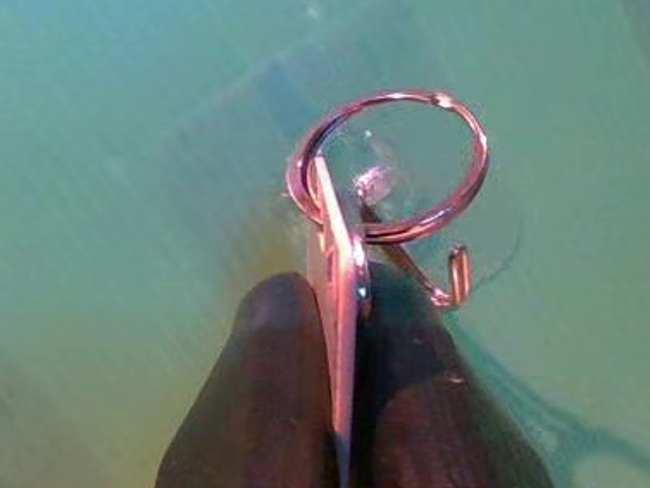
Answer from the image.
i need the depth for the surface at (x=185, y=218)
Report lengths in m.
around 0.118m
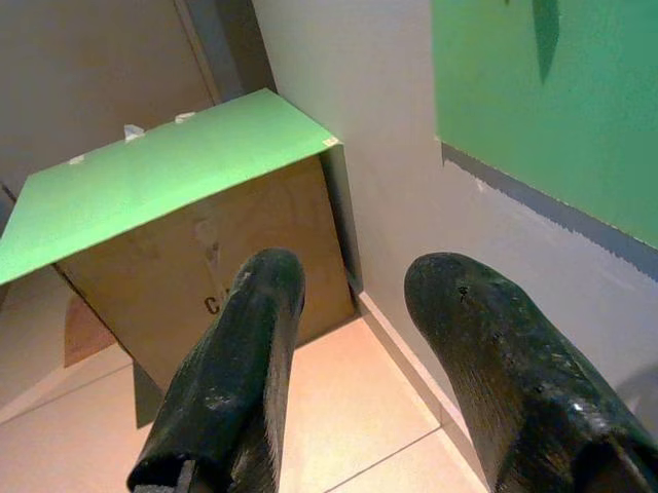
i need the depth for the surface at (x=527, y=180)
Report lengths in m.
around 0.317m
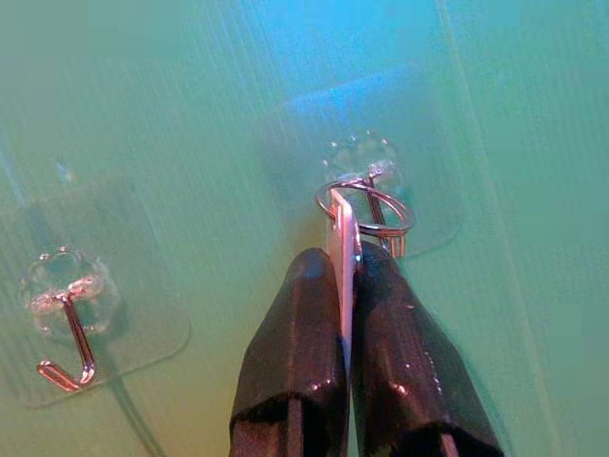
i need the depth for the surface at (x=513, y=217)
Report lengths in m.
around 0.126m
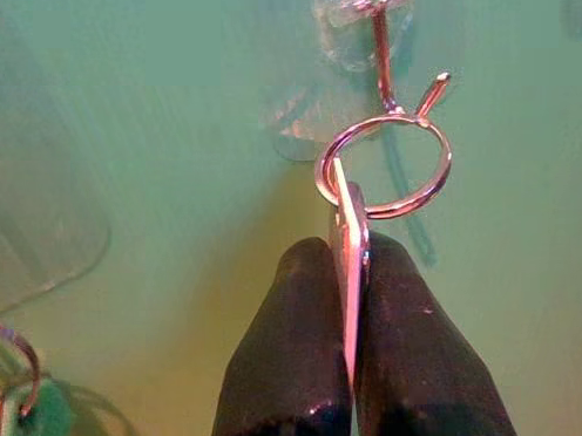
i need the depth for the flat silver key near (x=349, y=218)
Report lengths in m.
around 0.089m
